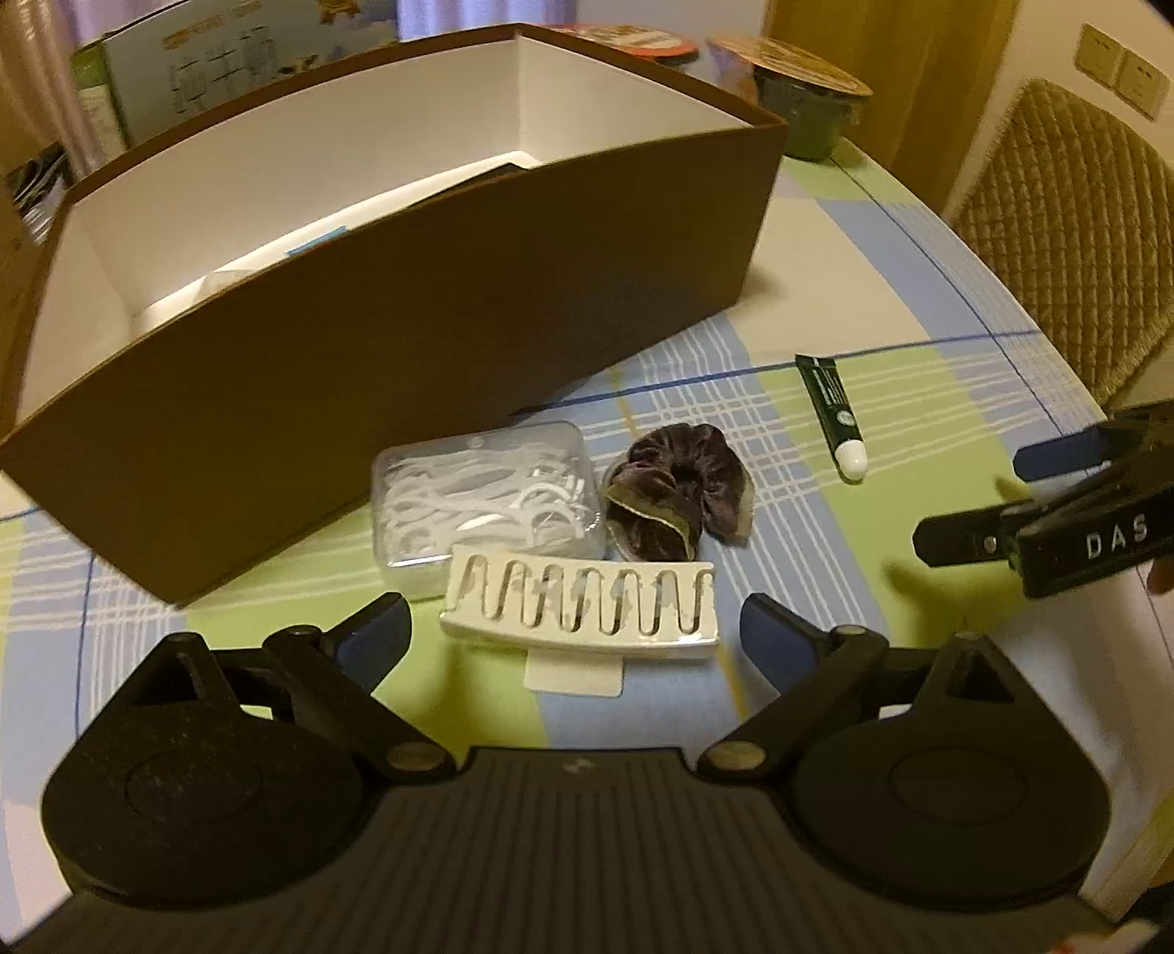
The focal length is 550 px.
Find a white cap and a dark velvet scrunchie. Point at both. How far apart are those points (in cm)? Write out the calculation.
White cap: pixel (852, 461), depth ~ 23.3 cm
Dark velvet scrunchie: pixel (679, 499), depth ~ 18.7 cm
Difference in the image plane ~ 9.4 cm
Depth difference = 23.3 - 18.7 = 4.6 cm
Total distance = sqrt(difference in the image plane**2 + depth difference**2) = sqrt(9.4**2 + 4.6**2) = 10.5 cm
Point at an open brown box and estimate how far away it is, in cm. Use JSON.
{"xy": [412, 353], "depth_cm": 18.2}
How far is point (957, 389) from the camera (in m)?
0.28
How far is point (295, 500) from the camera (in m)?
0.19
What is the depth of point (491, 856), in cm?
4.4
